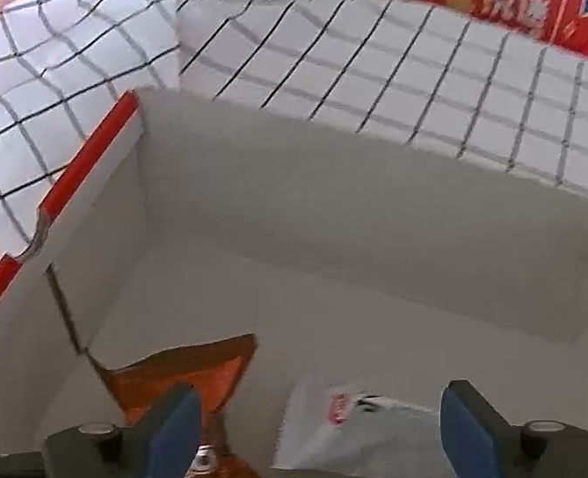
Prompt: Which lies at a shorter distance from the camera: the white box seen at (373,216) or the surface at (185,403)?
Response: surface at (185,403)

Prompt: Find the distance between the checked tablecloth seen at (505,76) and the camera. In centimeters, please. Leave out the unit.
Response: 54

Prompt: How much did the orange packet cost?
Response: The photo doesn't show its price, so I can't tell.

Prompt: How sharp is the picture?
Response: Soft and slightly blurry

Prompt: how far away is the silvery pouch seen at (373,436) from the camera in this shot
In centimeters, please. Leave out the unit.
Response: 28

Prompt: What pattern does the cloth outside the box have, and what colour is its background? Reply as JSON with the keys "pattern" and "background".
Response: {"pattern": "grid of dark lines", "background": "white"}

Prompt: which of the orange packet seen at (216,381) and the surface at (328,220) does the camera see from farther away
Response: surface at (328,220)

